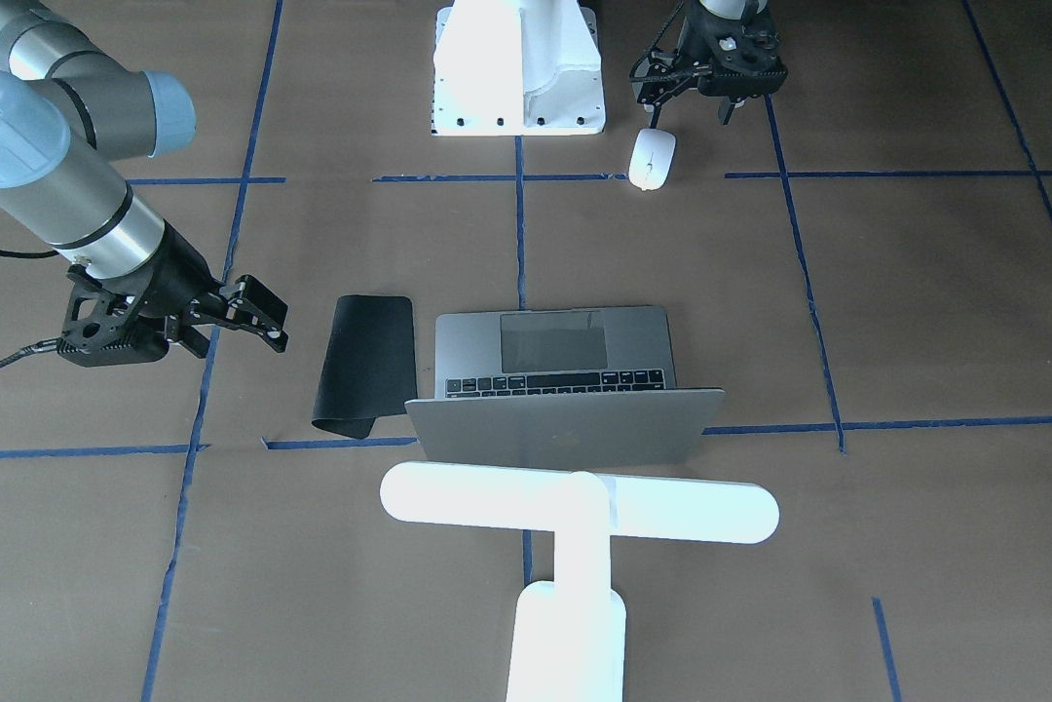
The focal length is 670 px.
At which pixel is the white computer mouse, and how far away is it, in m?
(654, 150), 1.001 m
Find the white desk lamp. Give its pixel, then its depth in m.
(569, 636), 0.421 m
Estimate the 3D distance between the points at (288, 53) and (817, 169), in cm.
85.3
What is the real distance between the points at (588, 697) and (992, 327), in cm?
81.0
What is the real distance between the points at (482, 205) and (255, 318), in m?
0.419
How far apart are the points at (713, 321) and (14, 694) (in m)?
0.897
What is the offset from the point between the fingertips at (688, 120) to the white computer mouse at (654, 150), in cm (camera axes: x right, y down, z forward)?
-2.0, -1.7, 17.6
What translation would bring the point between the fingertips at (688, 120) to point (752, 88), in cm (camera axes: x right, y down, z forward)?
3.3, 2.8, -17.0
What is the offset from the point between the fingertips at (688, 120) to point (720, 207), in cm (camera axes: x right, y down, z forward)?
7.6, 7.0, 16.4
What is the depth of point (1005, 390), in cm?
88.6
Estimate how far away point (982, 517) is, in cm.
81.6
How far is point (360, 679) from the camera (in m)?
0.721
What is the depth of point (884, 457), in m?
0.846
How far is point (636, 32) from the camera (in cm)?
112.6
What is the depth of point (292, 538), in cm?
77.7
